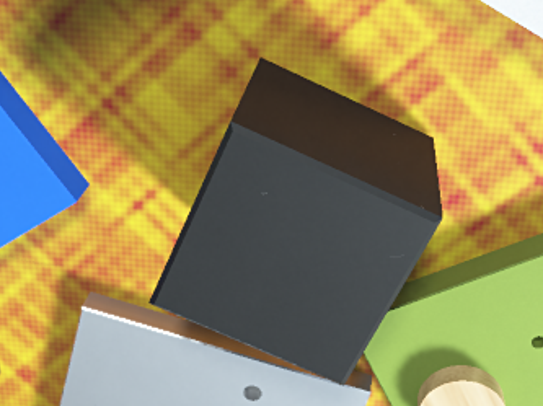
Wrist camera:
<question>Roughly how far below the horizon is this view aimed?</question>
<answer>63°</answer>
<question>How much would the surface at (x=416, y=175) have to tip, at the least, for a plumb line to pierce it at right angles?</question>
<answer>90°</answer>
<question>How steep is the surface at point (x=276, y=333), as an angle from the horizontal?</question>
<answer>0°</answer>
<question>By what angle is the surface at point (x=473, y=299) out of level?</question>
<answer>0°</answer>
